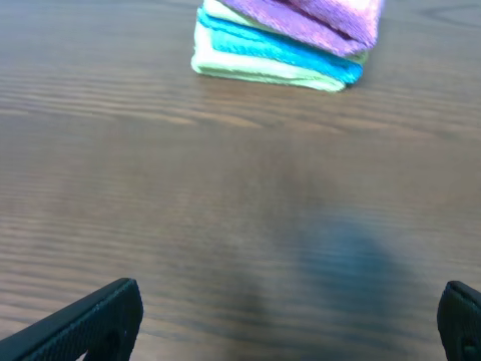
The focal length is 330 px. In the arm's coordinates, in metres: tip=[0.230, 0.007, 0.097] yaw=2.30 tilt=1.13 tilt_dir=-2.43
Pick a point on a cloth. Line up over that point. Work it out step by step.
Cloth: at (236, 39)
Going straight down, the gripper lands: below the picture
Offset right in the picture: about -0.044 m
Offset up in the picture: about 0.258 m
Picture right, in the arm's axes = (cos(yaw), sin(yaw)) = (cos(2.30), sin(2.30)) = (-0.666, 0.746)
Picture up, in the arm's axes = (-sin(yaw), cos(yaw)) = (-0.746, -0.666)
Move = offset right * picture right + offset up * picture up = -0.044 * (-0.666, 0.746) + 0.258 * (-0.746, -0.666) = (-0.163, -0.205) m
Goal = tip + move = (0.230, 0.007) + (-0.163, -0.205) = (0.067, -0.198) m
Distance to move = sqrt((-0.163)^2 + (-0.205)^2) = 0.262 m
Already lined up (within 0.02 m)? 0.262 >= 0.02, so no
